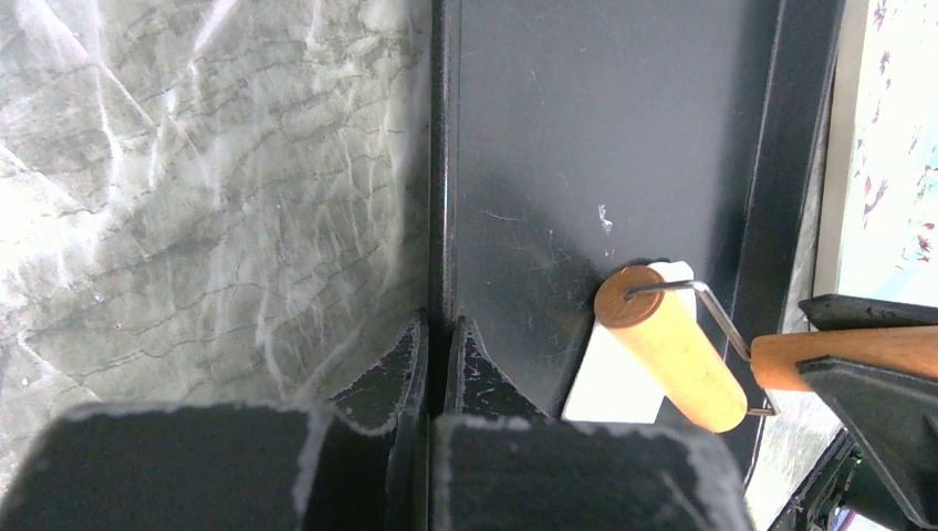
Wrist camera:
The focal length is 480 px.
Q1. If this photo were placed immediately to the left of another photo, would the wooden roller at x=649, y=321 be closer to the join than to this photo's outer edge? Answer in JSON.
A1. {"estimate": "yes"}

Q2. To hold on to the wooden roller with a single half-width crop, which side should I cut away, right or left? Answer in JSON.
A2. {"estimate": "left"}

